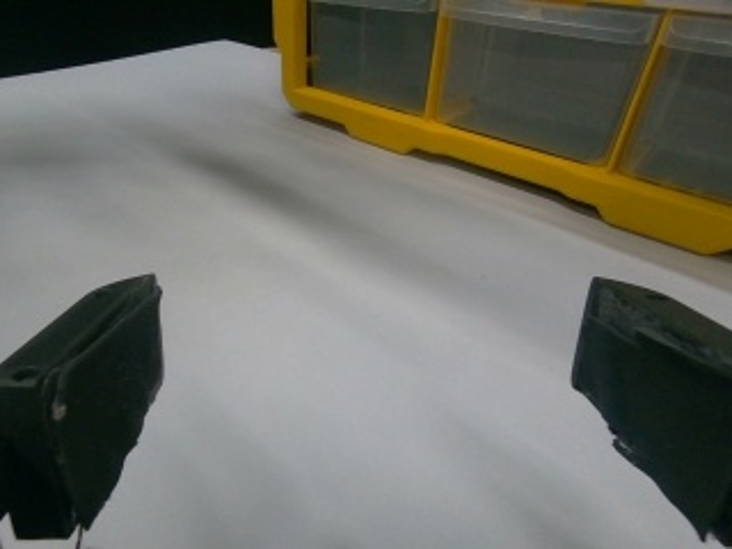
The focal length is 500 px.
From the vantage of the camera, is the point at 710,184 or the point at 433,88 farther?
the point at 433,88

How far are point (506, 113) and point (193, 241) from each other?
20.7cm

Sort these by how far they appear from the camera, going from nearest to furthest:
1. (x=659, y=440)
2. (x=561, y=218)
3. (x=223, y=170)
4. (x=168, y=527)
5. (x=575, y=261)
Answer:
1. (x=659, y=440)
2. (x=168, y=527)
3. (x=575, y=261)
4. (x=561, y=218)
5. (x=223, y=170)

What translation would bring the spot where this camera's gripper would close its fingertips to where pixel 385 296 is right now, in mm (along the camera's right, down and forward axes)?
(11, 4, 118)

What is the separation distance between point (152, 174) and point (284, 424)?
0.221 meters

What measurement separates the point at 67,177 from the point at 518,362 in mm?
296

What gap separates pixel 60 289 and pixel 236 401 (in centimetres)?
11.3

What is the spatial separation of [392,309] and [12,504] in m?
0.172

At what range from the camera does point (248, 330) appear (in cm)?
20.6

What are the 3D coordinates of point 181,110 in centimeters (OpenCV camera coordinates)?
(-16.1, -14.4, 42.1)

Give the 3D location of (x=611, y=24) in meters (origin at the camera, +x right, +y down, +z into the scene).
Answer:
(0.121, -0.124, 0.258)

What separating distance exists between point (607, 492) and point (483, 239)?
0.147m

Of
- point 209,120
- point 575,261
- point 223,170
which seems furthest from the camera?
point 209,120

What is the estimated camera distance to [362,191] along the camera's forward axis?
315 mm

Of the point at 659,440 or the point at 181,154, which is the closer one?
the point at 659,440

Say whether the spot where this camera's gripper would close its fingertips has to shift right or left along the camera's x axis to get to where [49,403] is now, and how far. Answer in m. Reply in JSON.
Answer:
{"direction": "left", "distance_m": 0.038}

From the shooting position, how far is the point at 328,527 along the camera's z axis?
5.59 inches

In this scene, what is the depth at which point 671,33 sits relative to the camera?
243mm

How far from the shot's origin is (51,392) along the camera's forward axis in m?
0.059

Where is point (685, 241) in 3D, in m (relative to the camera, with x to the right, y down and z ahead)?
(0.166, -0.017, 0.277)

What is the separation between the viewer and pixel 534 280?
248 millimetres

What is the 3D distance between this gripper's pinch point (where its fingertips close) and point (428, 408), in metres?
0.083

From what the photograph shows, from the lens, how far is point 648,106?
0.270 meters

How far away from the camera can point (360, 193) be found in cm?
31.3

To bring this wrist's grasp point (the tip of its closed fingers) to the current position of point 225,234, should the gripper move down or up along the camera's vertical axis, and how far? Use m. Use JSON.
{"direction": "up", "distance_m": 0.028}

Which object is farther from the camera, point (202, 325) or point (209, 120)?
point (209, 120)

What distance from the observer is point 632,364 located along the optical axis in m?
0.083
